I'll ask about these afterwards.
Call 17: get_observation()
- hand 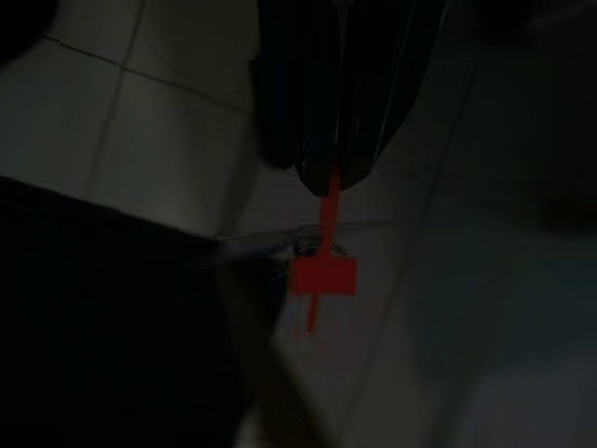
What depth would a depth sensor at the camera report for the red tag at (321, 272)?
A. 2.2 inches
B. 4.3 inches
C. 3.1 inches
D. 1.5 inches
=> B
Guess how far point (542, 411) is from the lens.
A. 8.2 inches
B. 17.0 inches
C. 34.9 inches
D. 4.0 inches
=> C
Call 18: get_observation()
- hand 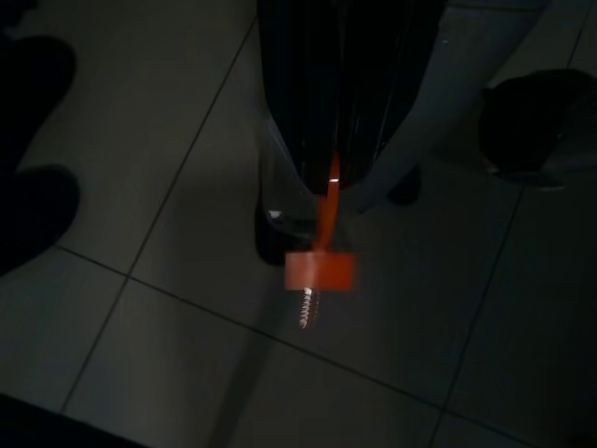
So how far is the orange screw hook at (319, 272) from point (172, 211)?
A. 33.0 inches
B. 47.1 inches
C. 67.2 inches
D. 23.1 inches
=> D
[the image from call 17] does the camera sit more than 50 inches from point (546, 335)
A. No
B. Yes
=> A
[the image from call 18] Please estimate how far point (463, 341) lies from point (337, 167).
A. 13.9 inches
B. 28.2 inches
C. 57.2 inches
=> B
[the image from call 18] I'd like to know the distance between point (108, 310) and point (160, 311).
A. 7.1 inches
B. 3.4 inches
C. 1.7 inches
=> B
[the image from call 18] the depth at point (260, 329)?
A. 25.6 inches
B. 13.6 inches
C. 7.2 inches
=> A
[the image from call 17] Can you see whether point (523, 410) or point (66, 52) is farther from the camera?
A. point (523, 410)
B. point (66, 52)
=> A
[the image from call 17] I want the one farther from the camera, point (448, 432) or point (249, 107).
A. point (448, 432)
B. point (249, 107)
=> A
